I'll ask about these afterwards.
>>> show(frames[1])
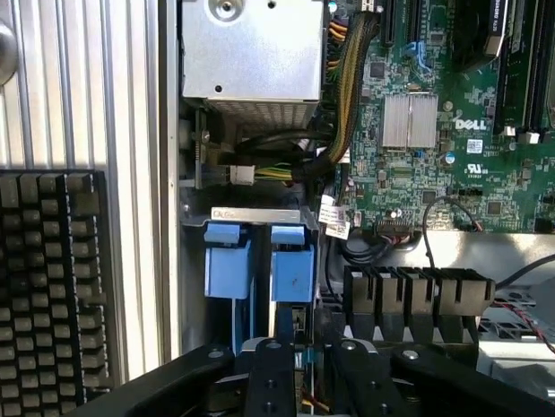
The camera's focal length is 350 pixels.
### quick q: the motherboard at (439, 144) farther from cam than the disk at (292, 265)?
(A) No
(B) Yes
(B) Yes

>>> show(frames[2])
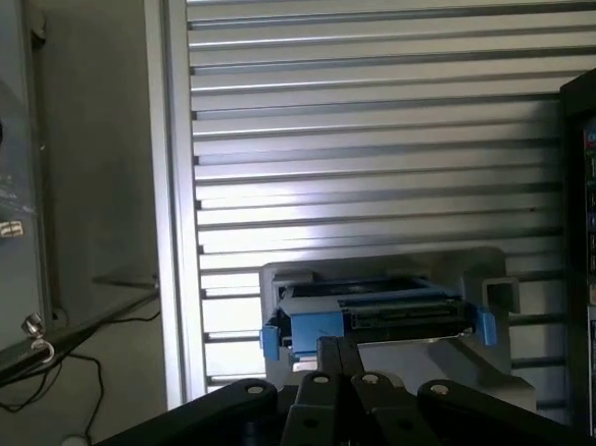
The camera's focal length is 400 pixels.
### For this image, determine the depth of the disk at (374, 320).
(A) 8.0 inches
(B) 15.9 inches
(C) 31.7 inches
(A) 8.0 inches

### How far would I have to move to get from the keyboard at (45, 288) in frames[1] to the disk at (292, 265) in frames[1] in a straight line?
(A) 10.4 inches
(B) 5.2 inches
(A) 10.4 inches

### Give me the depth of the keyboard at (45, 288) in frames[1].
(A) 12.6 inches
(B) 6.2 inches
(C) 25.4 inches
(A) 12.6 inches

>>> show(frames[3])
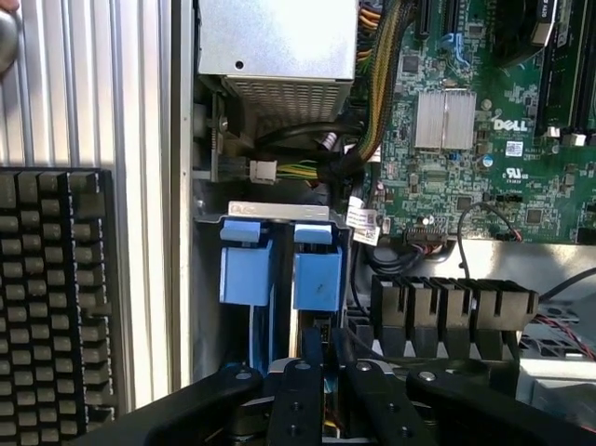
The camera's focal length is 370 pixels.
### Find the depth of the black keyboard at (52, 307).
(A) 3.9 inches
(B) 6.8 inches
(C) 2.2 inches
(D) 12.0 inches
(D) 12.0 inches

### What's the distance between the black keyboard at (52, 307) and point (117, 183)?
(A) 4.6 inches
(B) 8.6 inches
(A) 4.6 inches

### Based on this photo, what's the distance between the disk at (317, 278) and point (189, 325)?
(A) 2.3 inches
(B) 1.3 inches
(A) 2.3 inches

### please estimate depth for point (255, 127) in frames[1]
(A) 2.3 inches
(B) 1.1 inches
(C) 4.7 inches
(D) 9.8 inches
(D) 9.8 inches

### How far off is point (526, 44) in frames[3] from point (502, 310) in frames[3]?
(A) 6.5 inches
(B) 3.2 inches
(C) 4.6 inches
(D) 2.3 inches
(A) 6.5 inches

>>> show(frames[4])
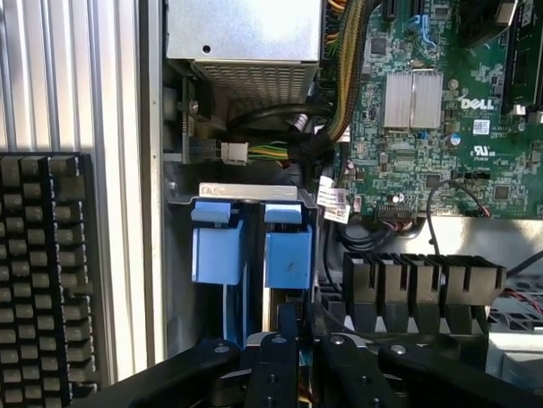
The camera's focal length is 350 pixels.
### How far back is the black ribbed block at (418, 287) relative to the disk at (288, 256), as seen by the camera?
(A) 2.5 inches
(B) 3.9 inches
(A) 2.5 inches

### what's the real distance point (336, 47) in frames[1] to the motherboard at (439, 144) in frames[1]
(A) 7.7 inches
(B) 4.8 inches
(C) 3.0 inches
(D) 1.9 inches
(B) 4.8 inches

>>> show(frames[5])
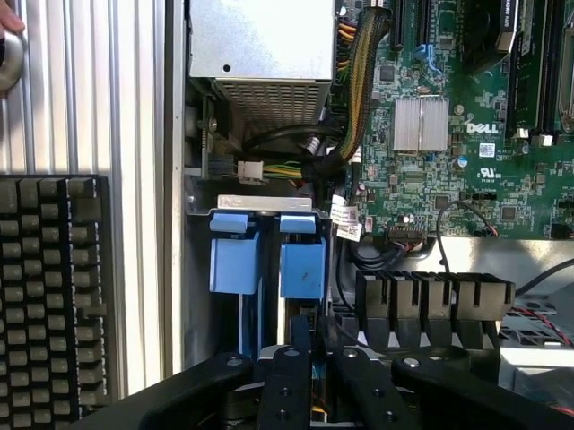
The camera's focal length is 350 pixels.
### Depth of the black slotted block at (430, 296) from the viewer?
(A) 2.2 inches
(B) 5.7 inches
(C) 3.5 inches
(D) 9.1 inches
(D) 9.1 inches

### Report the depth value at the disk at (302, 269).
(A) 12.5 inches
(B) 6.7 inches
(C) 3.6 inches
(B) 6.7 inches

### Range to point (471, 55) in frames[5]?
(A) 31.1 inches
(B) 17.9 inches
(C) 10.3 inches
(C) 10.3 inches

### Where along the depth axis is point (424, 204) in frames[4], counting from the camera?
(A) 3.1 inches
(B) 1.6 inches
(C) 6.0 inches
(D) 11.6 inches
(D) 11.6 inches

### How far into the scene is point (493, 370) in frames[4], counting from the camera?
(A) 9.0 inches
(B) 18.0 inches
(A) 9.0 inches

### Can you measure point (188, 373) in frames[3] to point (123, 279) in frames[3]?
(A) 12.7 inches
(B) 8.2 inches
(B) 8.2 inches

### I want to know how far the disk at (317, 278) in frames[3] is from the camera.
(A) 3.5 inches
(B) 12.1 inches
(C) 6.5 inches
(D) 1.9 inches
(C) 6.5 inches

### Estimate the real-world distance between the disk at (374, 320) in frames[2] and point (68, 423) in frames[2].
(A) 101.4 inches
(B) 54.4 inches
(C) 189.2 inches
(B) 54.4 inches

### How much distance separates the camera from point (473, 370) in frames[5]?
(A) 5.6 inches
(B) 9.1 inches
(B) 9.1 inches

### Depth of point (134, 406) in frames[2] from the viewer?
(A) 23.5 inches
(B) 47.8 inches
(B) 47.8 inches

